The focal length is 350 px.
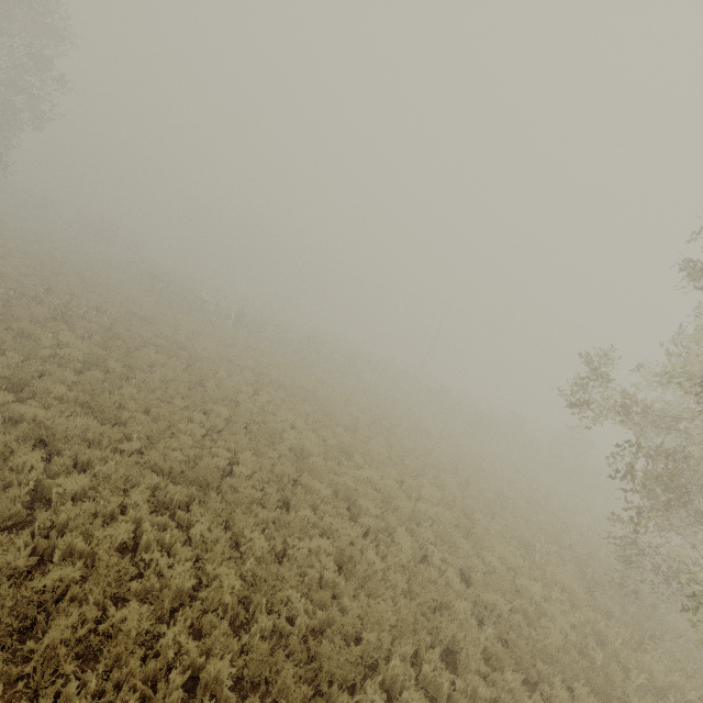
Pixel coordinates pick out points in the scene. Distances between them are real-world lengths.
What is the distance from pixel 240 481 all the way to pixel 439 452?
1230 cm

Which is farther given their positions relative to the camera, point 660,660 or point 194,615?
point 660,660

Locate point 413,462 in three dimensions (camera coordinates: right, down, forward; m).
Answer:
(2.49, 4.47, 14.09)

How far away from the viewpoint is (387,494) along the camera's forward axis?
1068 centimetres

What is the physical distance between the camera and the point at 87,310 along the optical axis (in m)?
16.2

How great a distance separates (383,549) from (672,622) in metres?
9.23

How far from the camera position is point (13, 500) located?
5574 millimetres

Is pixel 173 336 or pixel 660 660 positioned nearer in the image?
pixel 660 660

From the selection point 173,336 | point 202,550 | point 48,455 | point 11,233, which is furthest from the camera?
point 11,233

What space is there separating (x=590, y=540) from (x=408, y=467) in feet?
24.7

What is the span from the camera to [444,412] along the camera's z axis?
97.9 ft

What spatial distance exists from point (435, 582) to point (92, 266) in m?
30.9

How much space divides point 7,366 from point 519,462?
78.1ft

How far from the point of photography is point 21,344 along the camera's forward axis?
10.3 metres

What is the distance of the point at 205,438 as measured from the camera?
949 cm

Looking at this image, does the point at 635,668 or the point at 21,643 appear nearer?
the point at 21,643

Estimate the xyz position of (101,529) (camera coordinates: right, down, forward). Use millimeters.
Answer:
(-3832, 2737, 5391)

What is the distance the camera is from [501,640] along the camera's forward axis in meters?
7.35

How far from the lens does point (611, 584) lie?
1038 cm

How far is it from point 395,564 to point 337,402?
10.6m

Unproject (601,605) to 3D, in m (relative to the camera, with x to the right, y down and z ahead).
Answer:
(6.87, 6.99, 9.66)

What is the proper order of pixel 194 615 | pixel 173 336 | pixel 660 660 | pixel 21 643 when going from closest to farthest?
pixel 21 643, pixel 194 615, pixel 660 660, pixel 173 336

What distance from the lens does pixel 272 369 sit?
62.2ft
